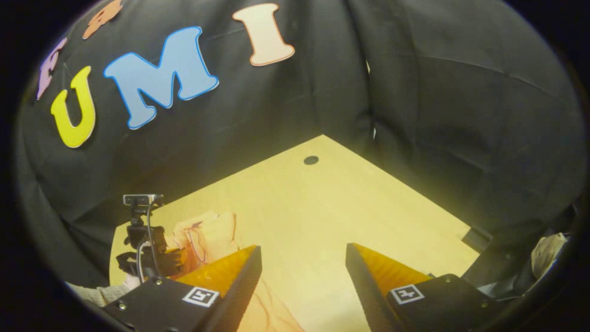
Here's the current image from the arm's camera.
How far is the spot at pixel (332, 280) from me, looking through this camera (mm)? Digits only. 296
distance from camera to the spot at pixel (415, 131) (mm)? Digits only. 565
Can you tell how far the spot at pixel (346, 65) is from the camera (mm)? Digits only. 642
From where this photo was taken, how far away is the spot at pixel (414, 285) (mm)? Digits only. 64
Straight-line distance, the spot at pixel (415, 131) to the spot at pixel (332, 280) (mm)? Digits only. 582
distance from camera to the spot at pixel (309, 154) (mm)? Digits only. 724
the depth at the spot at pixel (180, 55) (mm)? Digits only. 471
